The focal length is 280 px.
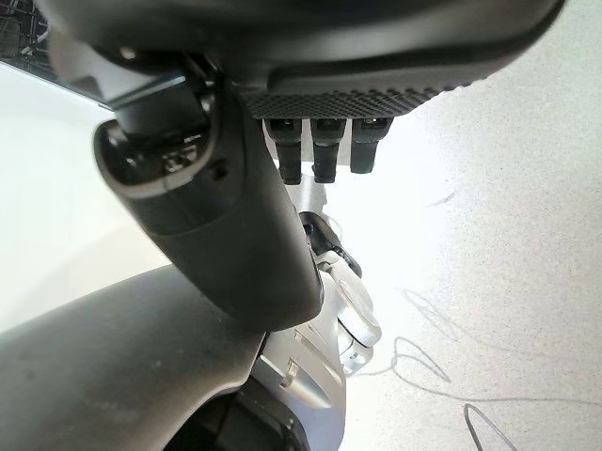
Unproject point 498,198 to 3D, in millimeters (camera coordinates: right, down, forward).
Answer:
(424, -79, 614)

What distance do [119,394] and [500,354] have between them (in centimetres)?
78.2

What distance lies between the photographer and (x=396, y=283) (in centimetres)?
66.3

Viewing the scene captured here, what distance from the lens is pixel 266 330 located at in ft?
0.402

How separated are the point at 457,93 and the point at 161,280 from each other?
716 millimetres

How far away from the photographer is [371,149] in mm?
155

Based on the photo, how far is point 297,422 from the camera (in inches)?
5.42

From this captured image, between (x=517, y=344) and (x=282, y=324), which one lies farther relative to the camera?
(x=517, y=344)

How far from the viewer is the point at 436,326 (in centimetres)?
65.5

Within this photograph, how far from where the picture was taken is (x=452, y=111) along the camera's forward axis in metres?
0.619

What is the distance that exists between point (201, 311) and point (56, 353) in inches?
1.74

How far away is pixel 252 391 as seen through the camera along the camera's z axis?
11.9 cm

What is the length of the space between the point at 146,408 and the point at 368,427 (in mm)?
798

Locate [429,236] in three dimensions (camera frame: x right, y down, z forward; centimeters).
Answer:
(29.1, 0.1, 64.2)

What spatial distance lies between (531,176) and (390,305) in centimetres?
40.3

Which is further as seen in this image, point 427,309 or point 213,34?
point 427,309

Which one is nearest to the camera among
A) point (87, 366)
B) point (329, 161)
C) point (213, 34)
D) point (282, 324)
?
point (213, 34)

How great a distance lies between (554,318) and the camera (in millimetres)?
611

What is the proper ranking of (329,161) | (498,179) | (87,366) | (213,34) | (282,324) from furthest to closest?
(498,179), (329,161), (282,324), (87,366), (213,34)

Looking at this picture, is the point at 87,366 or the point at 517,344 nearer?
the point at 87,366

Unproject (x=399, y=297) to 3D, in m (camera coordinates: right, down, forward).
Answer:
(0.231, 0.143, 0.665)

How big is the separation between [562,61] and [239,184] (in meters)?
0.830

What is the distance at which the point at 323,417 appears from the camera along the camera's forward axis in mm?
163
